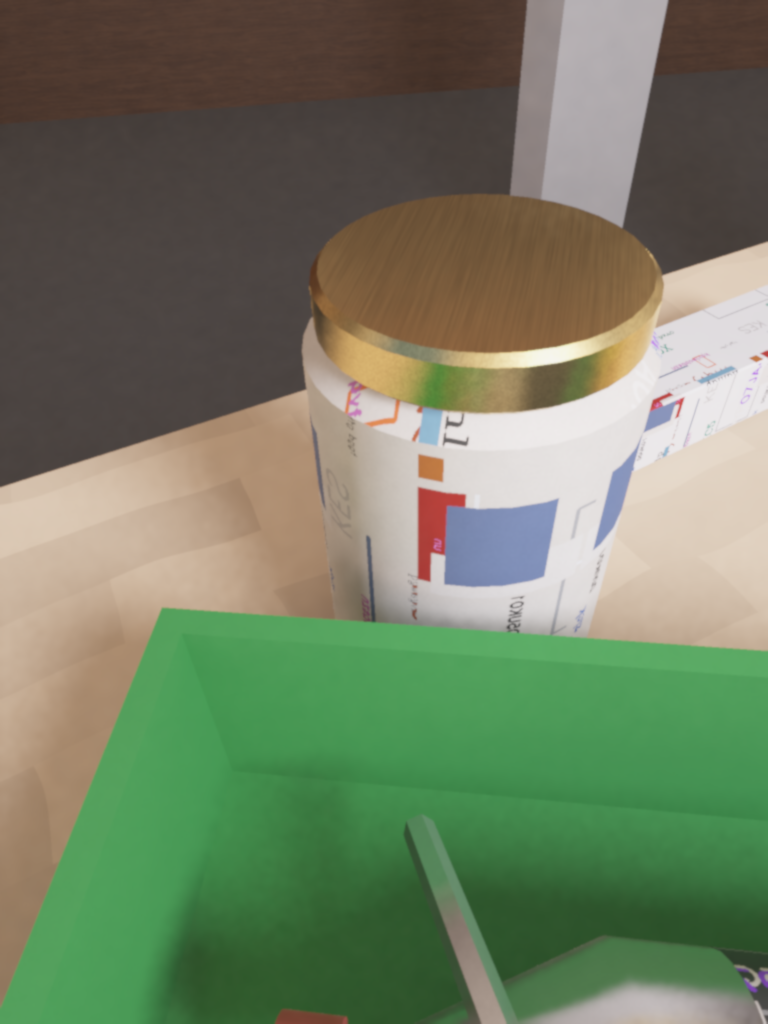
The jar located at (x=478, y=408) is at a depth of 15 centimeters.
A straight line from the surface at (x=590, y=381) to the surface at (x=733, y=877) would be 15 centimeters long.
From the viewpoint, the surface at (x=668, y=327) is farther than the surface at (x=543, y=543) by approximately 17 centimeters.
